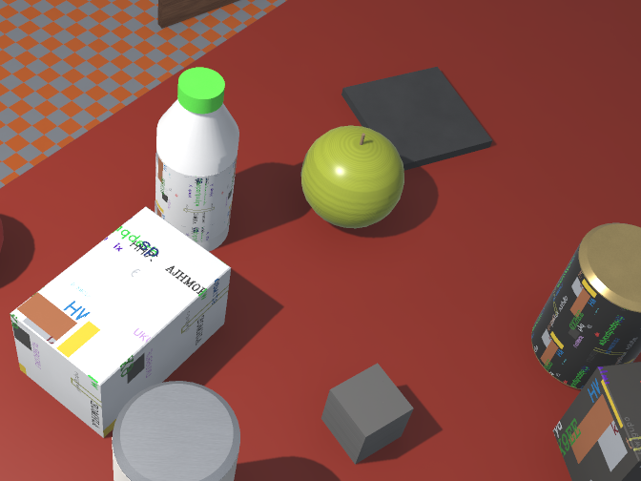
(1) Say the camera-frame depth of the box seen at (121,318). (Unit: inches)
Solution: around 24 in
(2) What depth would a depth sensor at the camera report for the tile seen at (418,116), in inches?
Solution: around 33 in
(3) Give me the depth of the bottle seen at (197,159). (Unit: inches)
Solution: around 26 in
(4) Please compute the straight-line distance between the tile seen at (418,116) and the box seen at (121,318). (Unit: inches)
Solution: around 14 in
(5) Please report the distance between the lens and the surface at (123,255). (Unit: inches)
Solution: around 25 in
